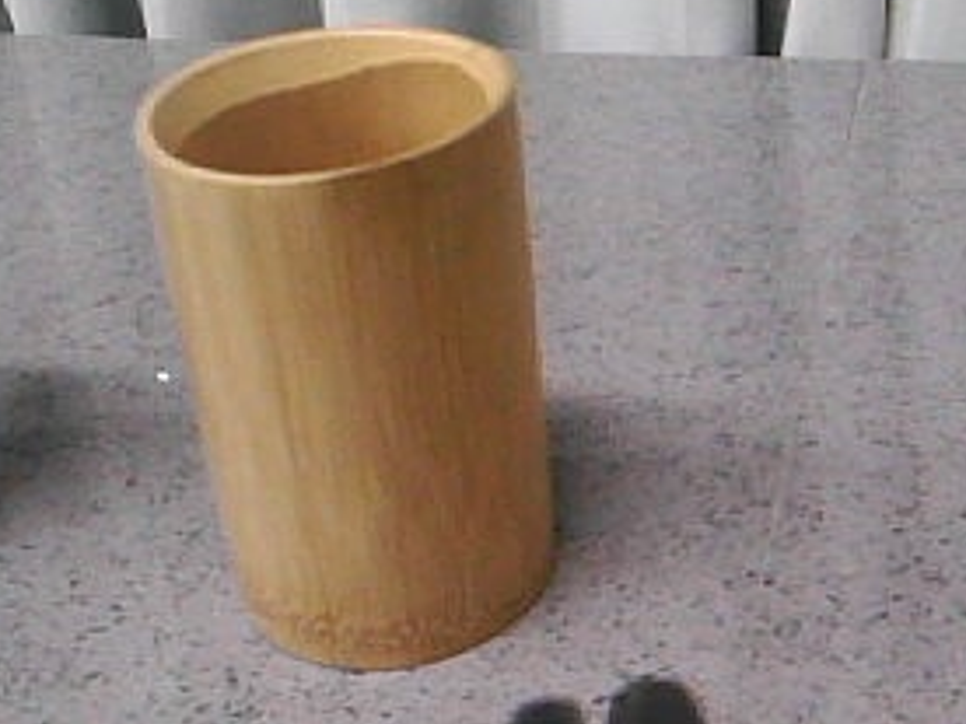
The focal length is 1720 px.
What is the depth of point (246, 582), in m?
0.408
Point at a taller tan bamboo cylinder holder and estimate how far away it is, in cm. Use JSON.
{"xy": [295, 180], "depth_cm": 33.2}
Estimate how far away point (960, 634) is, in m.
0.402
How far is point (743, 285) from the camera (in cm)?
54.6
